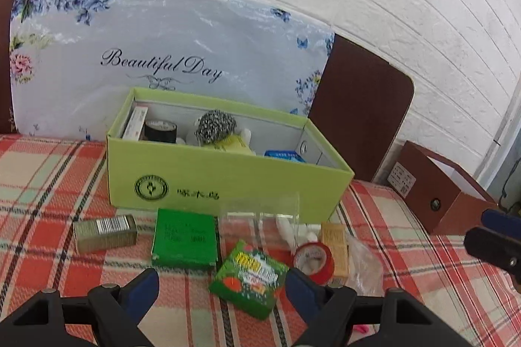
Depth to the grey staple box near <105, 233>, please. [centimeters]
23.8 centimeters
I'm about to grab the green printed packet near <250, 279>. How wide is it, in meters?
0.056 meters
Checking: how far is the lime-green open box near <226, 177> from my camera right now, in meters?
0.284 meters
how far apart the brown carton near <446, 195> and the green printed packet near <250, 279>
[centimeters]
41.8 centimeters
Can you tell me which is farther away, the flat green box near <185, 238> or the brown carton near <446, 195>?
The brown carton
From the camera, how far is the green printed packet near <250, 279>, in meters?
0.246 meters
